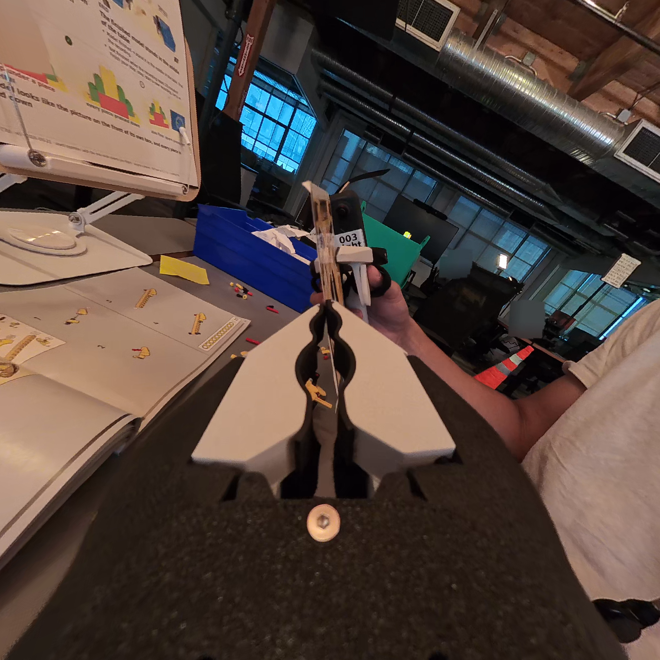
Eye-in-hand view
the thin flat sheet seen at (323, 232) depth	177 mm
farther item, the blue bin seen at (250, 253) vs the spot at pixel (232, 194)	The spot at pixel (232, 194)
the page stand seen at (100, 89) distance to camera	296 mm
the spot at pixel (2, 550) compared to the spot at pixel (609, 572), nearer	The spot at pixel (2, 550)
